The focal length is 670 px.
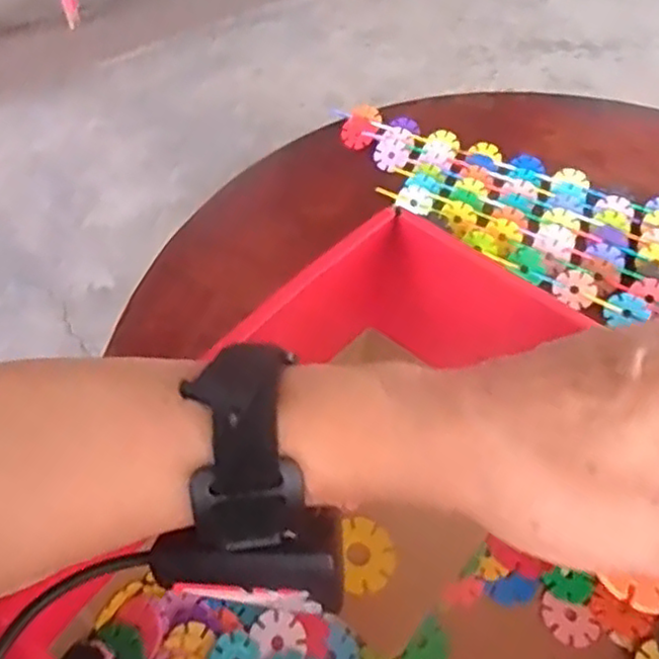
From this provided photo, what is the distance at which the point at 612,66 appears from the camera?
159.5cm

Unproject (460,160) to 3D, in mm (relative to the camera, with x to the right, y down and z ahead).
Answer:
(121, -162, 631)

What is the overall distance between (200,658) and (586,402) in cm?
27.3

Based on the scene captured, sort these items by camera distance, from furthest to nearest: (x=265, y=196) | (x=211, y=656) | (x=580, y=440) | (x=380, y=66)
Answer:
(x=380, y=66) > (x=265, y=196) > (x=211, y=656) > (x=580, y=440)

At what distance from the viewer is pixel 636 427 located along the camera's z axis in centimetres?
20.7

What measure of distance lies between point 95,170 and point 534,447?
1315 millimetres

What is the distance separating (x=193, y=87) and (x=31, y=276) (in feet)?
1.847

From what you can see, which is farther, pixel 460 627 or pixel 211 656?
pixel 460 627

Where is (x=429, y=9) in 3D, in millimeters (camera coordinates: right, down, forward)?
(259, -827, 1656)

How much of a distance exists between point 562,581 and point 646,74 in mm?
1478

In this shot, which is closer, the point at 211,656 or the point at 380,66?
the point at 211,656

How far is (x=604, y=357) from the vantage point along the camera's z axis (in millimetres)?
222

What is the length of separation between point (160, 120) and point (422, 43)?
0.684m

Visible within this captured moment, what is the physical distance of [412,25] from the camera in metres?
1.625

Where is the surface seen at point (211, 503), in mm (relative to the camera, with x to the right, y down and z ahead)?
(-38, 53, 223)

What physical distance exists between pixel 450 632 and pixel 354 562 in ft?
0.209

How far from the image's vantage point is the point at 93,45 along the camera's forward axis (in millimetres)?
1543

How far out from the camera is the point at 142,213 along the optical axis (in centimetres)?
120.8

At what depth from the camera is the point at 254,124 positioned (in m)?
1.448

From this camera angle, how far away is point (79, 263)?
1.170m

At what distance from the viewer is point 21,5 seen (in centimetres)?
162.3

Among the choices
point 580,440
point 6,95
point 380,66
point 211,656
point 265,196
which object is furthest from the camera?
point 380,66

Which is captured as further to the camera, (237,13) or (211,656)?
(237,13)
